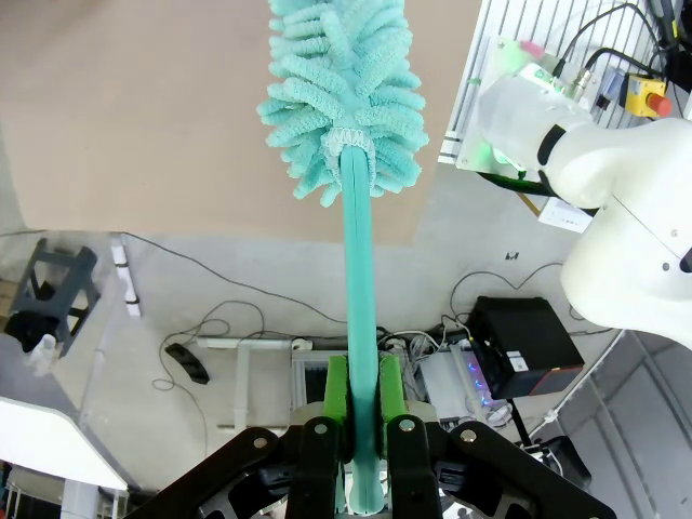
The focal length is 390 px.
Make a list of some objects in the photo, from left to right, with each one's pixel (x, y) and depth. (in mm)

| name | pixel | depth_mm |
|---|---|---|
| gray plastic step stool | [51, 302] | 1243 |
| black box | [521, 347] | 1741 |

